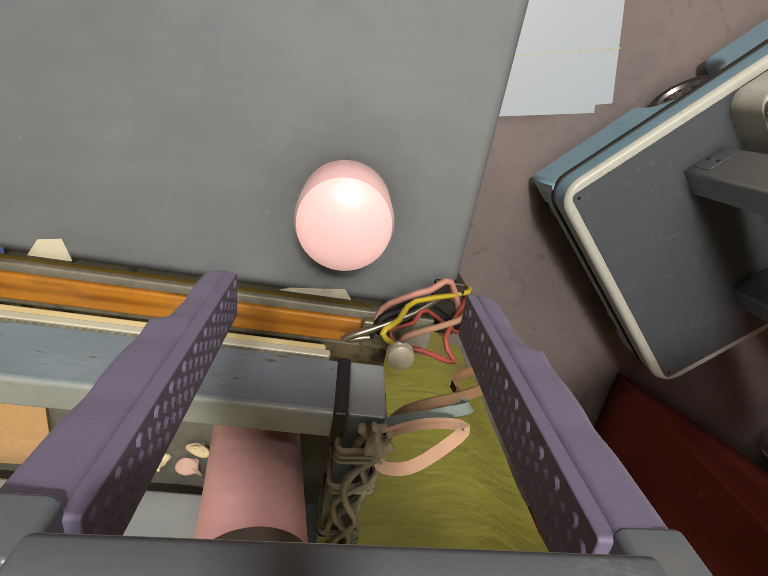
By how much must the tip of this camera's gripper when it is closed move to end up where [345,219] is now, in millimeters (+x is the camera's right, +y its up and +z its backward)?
(-11, 46, -101)

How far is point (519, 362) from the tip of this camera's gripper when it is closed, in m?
0.065

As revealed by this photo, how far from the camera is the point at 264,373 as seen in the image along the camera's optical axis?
10.63 inches

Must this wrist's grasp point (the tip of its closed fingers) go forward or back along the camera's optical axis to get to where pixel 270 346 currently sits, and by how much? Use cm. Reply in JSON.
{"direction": "forward", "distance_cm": 12.0}

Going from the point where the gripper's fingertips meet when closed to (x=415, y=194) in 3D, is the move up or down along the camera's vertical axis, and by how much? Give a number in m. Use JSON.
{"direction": "up", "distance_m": 0.072}

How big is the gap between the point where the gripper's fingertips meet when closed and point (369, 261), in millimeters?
118

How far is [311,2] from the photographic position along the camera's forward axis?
0.908 ft

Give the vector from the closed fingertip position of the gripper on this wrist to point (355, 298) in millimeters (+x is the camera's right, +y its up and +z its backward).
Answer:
(-11, -2, -196)

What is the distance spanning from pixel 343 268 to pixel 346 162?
0.071 m

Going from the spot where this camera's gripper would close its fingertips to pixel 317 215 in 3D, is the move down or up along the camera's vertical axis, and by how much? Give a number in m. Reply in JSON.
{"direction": "up", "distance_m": 0.048}

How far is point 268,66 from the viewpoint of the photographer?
0.948ft

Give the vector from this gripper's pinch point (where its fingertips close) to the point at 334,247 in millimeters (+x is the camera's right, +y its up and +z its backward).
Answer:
(-18, 30, -108)

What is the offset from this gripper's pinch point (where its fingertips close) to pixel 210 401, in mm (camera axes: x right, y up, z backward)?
(-82, -55, -81)

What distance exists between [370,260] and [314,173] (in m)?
0.070

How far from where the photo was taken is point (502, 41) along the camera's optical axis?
291mm

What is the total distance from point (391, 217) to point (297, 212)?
0.181 ft

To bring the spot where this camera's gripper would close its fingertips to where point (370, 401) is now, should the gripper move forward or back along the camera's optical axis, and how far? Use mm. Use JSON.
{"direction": "forward", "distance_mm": 100}

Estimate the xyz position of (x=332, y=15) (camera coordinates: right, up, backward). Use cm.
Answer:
(-3.1, 16.5, -28.0)

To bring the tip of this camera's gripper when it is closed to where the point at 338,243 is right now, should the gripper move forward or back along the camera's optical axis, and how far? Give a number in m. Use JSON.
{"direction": "forward", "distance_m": 0.107}

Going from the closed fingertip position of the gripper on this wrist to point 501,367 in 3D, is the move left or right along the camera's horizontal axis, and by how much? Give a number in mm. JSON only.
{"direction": "right", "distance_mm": 44}
